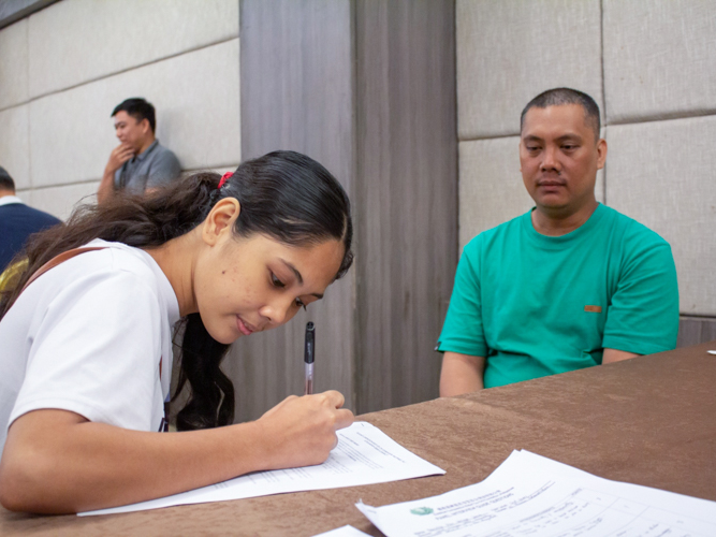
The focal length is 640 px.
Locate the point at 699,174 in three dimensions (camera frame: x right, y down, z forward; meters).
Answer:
(1.01, -0.28, 1.92)

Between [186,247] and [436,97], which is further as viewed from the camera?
[436,97]

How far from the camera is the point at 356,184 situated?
2.19 m

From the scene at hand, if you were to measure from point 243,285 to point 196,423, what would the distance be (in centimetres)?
42

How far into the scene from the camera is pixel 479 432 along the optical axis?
0.82 metres

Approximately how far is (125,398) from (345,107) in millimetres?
1717

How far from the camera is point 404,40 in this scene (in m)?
2.32

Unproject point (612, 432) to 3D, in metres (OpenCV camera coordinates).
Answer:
(0.32, 0.21, 0.81)

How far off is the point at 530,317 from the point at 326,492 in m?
1.10

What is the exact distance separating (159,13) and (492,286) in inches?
104

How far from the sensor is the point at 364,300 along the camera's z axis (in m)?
2.26

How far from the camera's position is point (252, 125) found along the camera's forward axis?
2.58m

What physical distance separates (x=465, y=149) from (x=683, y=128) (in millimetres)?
769

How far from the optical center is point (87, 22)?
156 inches

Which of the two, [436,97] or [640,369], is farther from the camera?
[436,97]

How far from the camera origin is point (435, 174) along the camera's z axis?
2413 mm

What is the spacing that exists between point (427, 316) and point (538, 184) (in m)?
0.92

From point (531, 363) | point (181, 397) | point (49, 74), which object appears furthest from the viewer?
point (49, 74)

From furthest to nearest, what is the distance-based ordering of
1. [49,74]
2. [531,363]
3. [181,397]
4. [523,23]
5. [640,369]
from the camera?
1. [49,74]
2. [181,397]
3. [523,23]
4. [531,363]
5. [640,369]

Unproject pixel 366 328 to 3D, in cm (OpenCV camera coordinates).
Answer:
(3, 21, 227)

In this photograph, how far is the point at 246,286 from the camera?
90 centimetres

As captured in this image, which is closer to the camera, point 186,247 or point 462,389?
point 186,247

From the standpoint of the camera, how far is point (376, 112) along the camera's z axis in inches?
88.8
